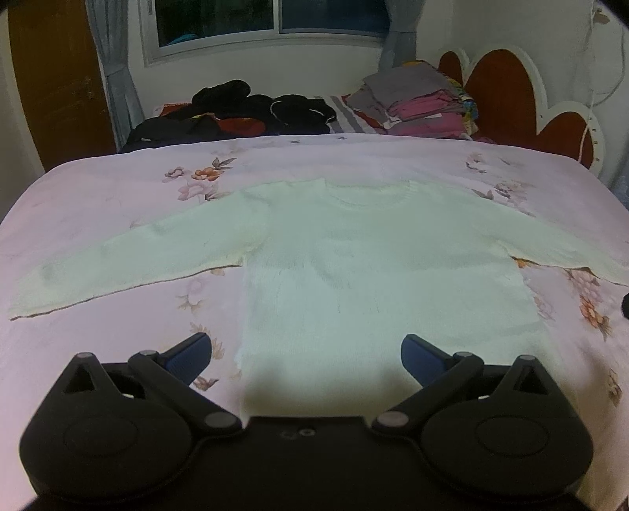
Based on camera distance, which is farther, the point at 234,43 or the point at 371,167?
the point at 234,43

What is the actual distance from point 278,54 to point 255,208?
169.4 cm

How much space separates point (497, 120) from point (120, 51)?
2254mm

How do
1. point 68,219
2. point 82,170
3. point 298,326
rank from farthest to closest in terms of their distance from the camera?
point 82,170, point 68,219, point 298,326

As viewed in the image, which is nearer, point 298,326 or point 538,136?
point 298,326

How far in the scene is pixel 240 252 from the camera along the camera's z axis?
0.35 m

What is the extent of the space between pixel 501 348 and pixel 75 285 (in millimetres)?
531

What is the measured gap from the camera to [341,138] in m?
0.60

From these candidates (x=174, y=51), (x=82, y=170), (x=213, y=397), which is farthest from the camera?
(x=174, y=51)

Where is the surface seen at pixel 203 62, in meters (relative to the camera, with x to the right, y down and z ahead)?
(-0.664, -1.307, 1.462)

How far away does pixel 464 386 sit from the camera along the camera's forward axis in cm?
7.5

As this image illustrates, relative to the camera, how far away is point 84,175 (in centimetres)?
49.5

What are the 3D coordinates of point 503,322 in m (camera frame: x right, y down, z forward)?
(0.231, 0.066, 0.283)

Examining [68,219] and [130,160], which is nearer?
[68,219]

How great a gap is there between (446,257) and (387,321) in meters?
0.14

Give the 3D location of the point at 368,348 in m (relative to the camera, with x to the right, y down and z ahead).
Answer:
(0.059, 0.079, 0.268)

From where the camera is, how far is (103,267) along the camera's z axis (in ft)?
1.08

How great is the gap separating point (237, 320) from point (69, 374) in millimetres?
222

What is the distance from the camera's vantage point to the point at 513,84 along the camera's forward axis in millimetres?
975

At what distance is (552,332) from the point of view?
26.9 centimetres

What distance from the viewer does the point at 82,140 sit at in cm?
154.9

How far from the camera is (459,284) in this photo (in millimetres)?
321

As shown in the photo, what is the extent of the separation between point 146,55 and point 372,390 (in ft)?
7.04
